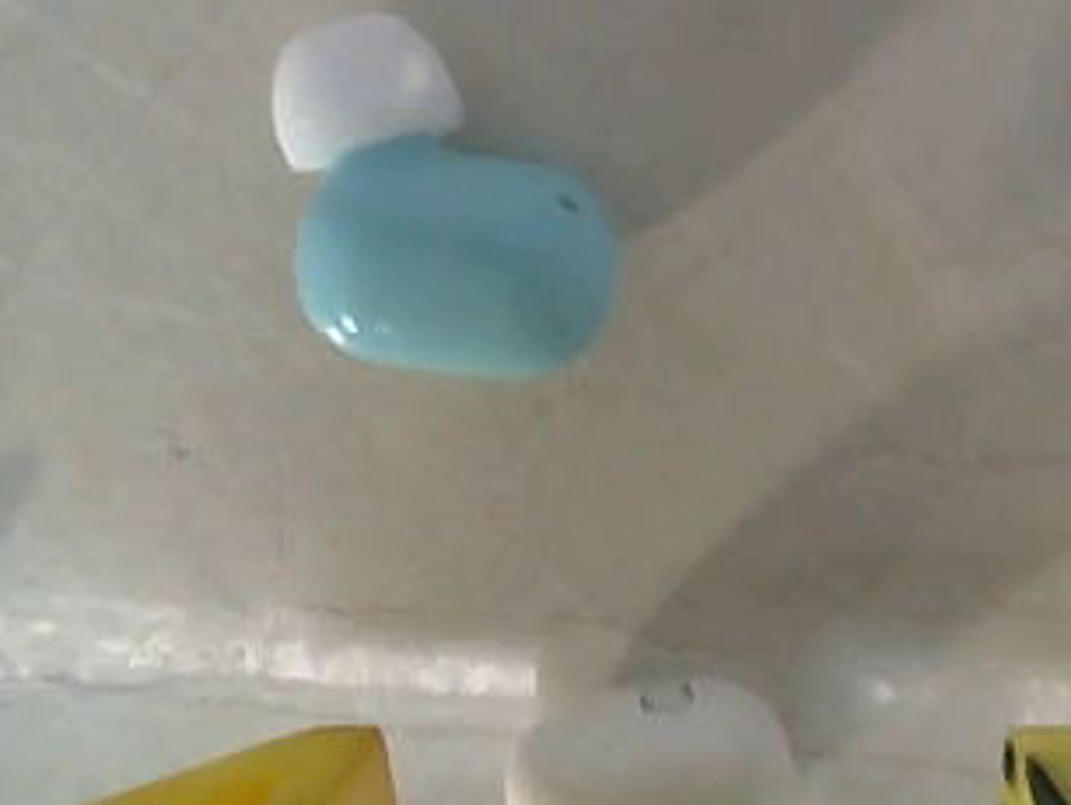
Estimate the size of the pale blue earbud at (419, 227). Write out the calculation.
Real span ≈ 2.7 cm
Edge pixels: (273, 95), (569, 362)
Apparent span = √((569 - 273)² + (362 - 95)²) = 399 px
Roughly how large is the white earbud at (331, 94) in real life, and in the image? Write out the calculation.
Real span ≈ 1.2 cm
Edge pixels: (273, 111), (441, 63)
Apparent span = √((441 - 273)² + (111 - 63)²) = 175 px
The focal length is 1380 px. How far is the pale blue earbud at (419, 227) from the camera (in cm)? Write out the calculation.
Distance = focal length × real span / apparent span = 1380 × 2.7 / 399 = 9.3 cm
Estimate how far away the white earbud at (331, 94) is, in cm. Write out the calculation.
Distance = focal length × real span / apparent span = 1380 × 1.2 / 175 = 9.5 cm
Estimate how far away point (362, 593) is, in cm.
10.9
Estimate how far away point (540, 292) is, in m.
0.091
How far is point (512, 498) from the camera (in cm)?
10.6
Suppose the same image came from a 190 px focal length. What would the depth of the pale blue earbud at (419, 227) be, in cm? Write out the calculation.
Distance = focal length × real span / apparent span = 190 × 2.7 / 399 = 1.3 cm
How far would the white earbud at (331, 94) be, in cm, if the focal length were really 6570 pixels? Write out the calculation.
Distance = focal length × real span / apparent span = 6570 × 1.2 / 175 = 45.1 cm
